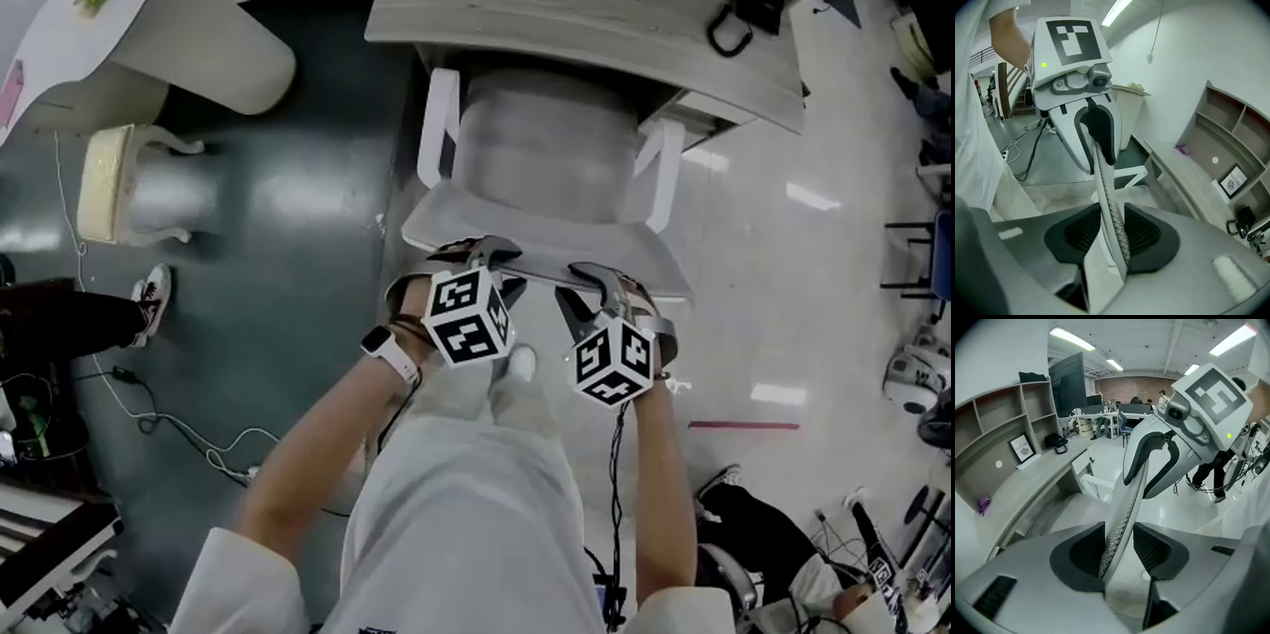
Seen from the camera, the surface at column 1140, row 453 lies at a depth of 0.4 ft.
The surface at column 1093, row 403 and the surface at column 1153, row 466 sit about 8.1 ft from each other.
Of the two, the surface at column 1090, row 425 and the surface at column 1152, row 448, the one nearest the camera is the surface at column 1152, row 448.
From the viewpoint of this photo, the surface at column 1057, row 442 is 2.4 ft away.
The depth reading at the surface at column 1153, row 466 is 5.5 ft.
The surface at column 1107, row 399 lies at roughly 7.3 ft from the camera.
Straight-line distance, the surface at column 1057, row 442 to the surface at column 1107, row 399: 8.0 ft.
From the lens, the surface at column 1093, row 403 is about 7.6 ft away.
